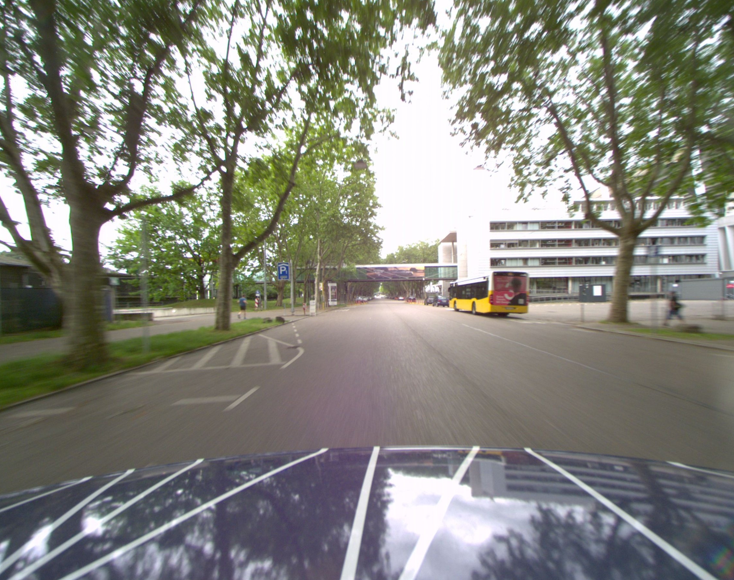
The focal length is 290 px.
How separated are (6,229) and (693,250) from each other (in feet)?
245

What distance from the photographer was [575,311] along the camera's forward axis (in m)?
24.8

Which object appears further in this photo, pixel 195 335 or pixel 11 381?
pixel 195 335

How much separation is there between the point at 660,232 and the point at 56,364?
67.6 meters

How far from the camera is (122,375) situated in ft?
25.4

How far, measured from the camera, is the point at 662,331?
478 inches

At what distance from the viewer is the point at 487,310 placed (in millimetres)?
18800

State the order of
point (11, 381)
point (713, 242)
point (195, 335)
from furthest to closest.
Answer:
point (713, 242) → point (195, 335) → point (11, 381)

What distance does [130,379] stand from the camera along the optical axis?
7.56 metres

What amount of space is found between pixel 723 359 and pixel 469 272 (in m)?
46.5

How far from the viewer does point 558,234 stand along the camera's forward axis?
46548 mm

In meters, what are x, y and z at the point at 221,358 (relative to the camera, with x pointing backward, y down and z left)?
(-9.52, 2.19, 4.65)

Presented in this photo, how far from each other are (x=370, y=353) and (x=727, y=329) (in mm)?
15511

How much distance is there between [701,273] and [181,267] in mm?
75282

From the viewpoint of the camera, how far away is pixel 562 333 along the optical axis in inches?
472

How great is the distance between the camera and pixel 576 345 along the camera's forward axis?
29.6ft

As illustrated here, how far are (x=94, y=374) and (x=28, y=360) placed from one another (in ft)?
11.5

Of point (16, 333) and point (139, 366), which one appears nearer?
point (139, 366)

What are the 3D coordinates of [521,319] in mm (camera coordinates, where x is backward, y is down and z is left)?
(-19668, 2028, -10579)

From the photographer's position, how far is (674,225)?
4603 cm

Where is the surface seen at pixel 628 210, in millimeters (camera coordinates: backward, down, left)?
(-13470, -3698, -12250)

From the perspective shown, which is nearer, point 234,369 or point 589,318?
point 234,369

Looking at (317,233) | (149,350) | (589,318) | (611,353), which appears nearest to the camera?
(611,353)
